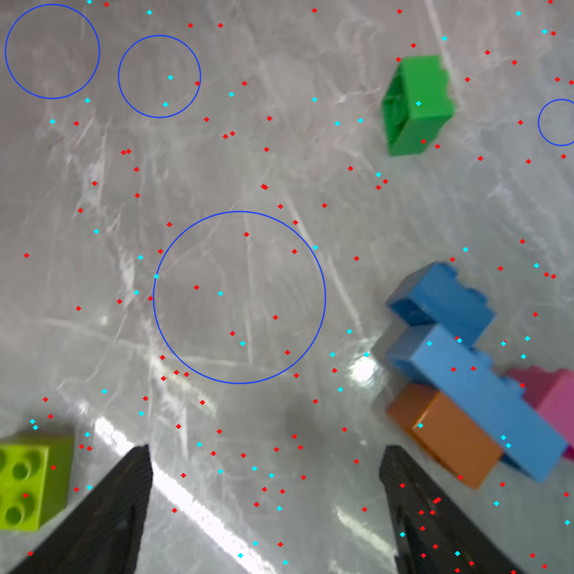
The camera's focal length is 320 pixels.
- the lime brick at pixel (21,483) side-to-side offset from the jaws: left: 10.8 centimetres
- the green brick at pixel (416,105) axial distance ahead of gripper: 11.0 centimetres
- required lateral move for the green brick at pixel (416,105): right
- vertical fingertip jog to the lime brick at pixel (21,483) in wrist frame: down: 4.9 centimetres
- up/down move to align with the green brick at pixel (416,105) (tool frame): up: 8.9 centimetres
